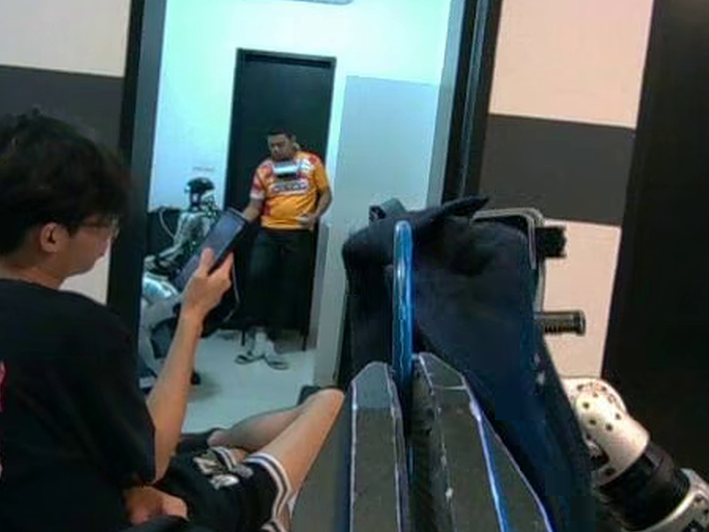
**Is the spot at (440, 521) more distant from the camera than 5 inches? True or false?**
false

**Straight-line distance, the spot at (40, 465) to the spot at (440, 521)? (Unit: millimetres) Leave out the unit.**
894

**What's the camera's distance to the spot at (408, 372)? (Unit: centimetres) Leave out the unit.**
10

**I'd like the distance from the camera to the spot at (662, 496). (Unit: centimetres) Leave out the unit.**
42

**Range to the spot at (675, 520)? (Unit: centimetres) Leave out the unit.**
42

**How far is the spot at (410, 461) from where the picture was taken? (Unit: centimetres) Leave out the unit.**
9

